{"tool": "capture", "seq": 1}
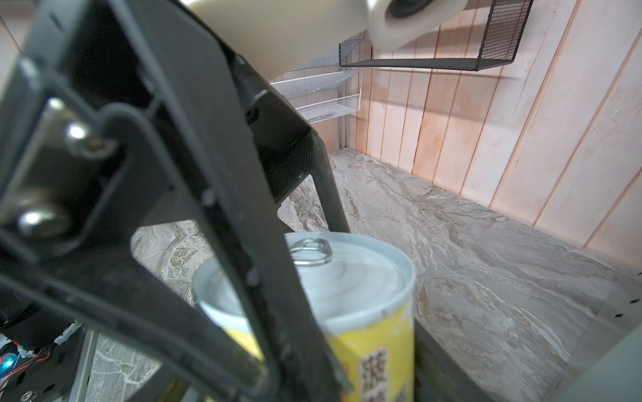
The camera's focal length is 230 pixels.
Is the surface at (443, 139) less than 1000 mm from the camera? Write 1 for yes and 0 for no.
1
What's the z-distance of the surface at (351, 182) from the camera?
I'd say 605 mm.
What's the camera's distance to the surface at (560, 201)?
Looks like 401 mm.
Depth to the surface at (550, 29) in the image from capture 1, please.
Maybe 358 mm.
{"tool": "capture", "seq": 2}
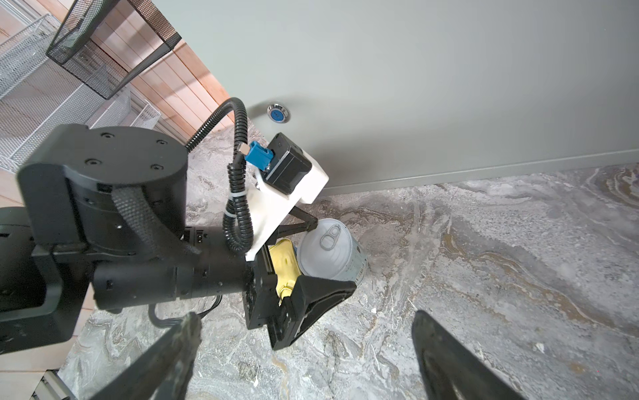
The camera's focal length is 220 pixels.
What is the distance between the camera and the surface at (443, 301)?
Its depth is about 241 mm.
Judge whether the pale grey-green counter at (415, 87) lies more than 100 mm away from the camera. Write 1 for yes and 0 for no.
1
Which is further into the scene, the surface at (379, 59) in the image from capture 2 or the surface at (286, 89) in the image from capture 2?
I think the surface at (286, 89) in the image from capture 2.
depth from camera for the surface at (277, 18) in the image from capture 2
180 mm, roughly.
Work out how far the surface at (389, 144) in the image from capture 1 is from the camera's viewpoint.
Depth: 692 mm.
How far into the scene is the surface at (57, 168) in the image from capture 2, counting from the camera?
About 104 mm from the camera.
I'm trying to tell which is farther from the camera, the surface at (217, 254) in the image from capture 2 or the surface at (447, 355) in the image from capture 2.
Looks like the surface at (217, 254) in the image from capture 2.
